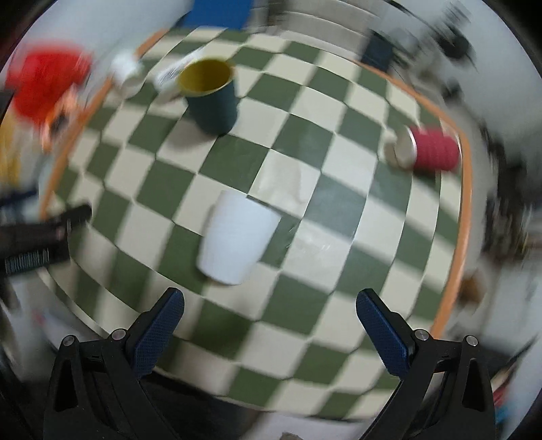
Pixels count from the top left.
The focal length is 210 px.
Could you check if point (439,252) is closer to the camera than 0.1 m?
A: Yes
B: No
B
Please compute the straight-line distance between point (203,359) and point (350,266).
A: 0.149 m
B: 0.055 m
C: 0.091 m
D: 0.243 m
D
distance from camera to point (350,266)?
A: 0.490 m
B: 0.264 m
B
If you measured straight from point (405,271) to point (108,270) with a ruler, what would you get?
A: 0.456 m
B: 0.249 m
A
Point (439,252) to point (195,285), how far?
A: 0.167 m
B: 0.258 m
C: 0.398 m
C
